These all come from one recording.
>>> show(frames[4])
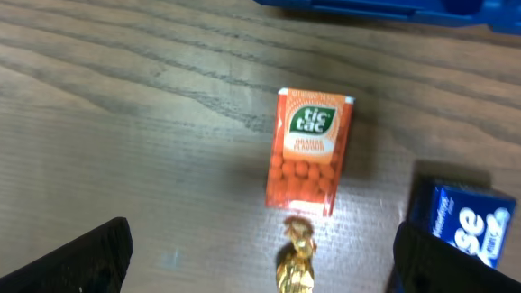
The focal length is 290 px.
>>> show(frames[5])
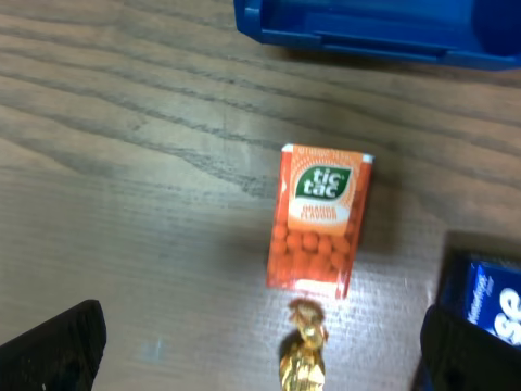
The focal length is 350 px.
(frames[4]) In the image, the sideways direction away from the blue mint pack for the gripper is left.
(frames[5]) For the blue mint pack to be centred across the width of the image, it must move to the left.
